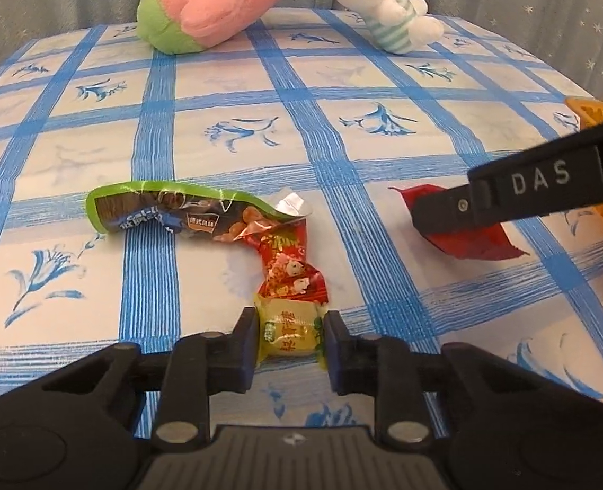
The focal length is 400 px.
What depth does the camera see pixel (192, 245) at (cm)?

20.0 centimetres

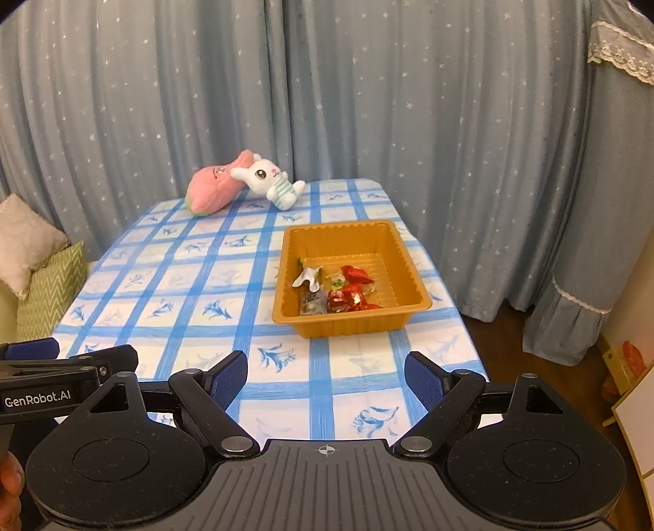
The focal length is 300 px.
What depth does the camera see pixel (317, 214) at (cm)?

76.9 centimetres

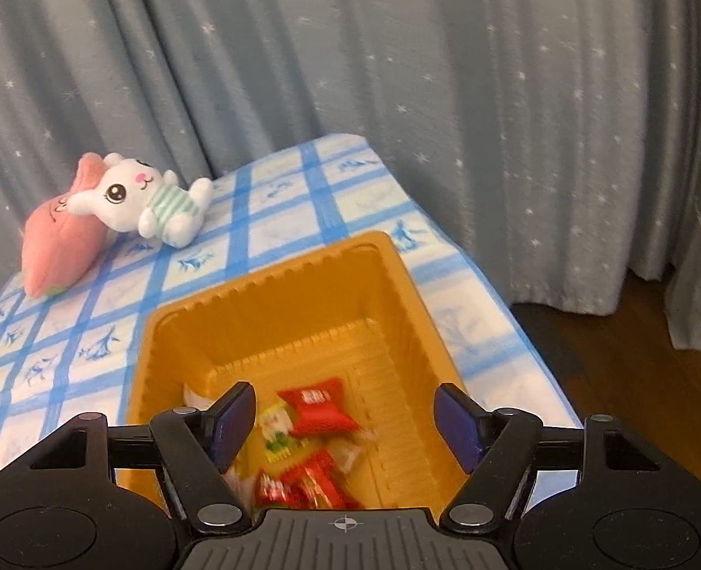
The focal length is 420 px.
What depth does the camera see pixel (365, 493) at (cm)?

24.3 centimetres

